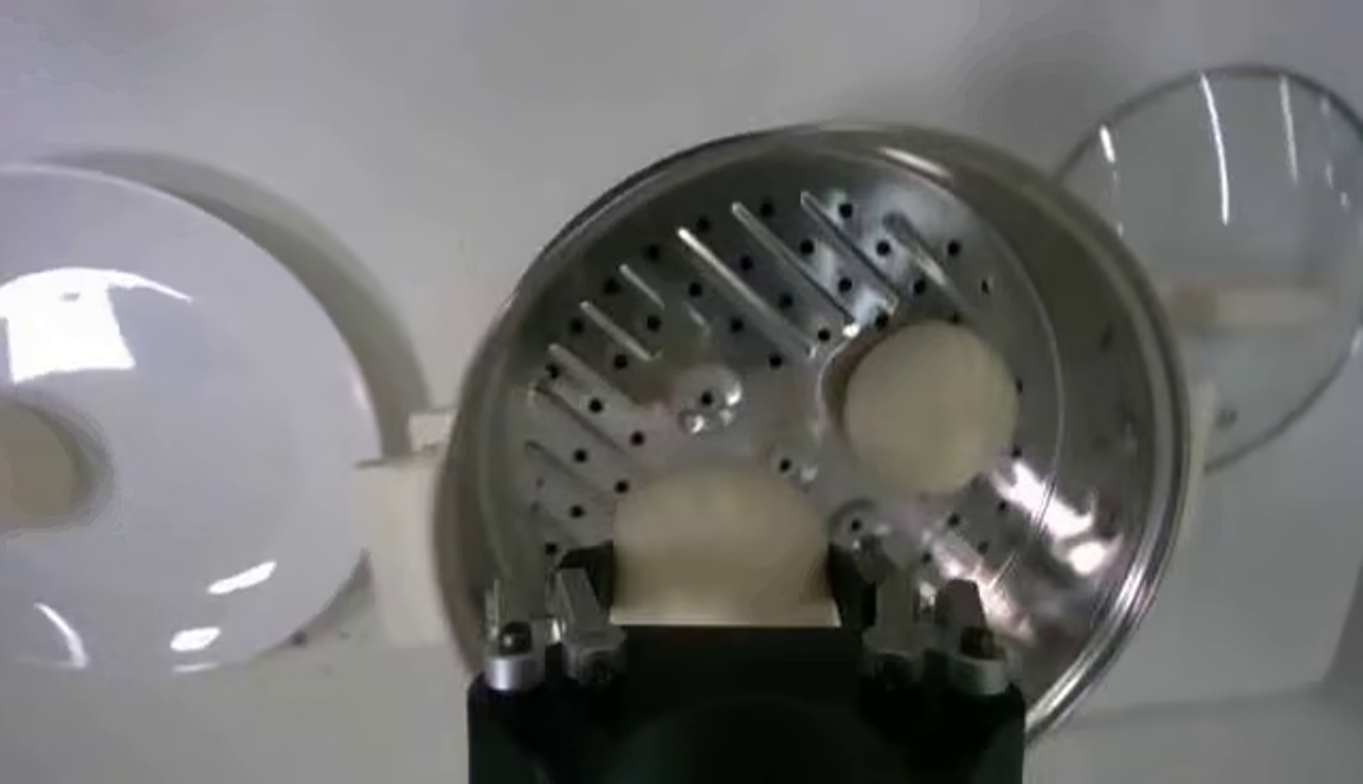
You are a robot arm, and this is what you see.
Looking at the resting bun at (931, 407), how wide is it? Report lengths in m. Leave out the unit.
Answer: 0.073
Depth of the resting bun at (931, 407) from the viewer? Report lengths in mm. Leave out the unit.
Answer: 292
